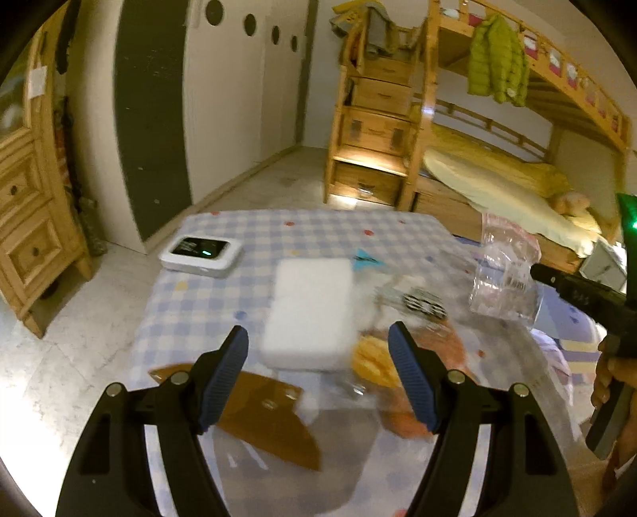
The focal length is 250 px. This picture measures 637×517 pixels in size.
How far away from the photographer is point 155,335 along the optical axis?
185 mm

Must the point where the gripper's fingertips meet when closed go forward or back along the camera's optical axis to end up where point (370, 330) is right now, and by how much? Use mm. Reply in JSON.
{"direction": "forward", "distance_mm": 33}

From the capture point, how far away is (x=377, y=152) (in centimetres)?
140.0

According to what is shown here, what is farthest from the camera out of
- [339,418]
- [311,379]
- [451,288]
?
[451,288]

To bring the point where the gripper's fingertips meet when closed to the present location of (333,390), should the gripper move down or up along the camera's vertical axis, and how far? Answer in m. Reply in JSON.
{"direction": "down", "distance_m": 0.057}

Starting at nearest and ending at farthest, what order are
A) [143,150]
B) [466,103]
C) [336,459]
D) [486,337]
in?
[336,459]
[486,337]
[143,150]
[466,103]

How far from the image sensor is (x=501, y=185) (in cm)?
118.0

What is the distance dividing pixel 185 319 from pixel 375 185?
1372 millimetres

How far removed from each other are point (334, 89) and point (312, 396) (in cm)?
272.1

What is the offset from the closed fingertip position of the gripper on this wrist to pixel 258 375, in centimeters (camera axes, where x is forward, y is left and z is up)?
(3.6, 4.3, -4.4)

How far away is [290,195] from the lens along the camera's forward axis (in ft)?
4.71

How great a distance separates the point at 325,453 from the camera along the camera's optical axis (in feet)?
0.43

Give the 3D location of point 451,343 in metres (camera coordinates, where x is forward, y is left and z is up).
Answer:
(0.167, -0.106, -0.059)

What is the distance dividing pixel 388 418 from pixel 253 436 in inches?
3.81

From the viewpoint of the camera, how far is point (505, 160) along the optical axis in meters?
1.72

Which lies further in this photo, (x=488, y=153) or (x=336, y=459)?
(x=488, y=153)

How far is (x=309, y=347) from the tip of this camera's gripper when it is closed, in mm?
36

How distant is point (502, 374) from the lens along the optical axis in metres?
0.18

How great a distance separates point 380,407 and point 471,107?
2.83 metres

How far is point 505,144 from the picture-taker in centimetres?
181.5

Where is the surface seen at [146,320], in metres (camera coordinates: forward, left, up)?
(0.198, 0.170, -0.051)

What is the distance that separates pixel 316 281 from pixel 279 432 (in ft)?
0.40

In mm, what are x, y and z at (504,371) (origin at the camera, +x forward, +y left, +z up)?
(179, -190, -104)

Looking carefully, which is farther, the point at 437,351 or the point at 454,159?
the point at 454,159

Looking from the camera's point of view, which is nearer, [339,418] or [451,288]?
[339,418]

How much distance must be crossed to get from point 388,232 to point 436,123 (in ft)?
7.94

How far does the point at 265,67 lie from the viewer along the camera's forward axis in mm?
1227
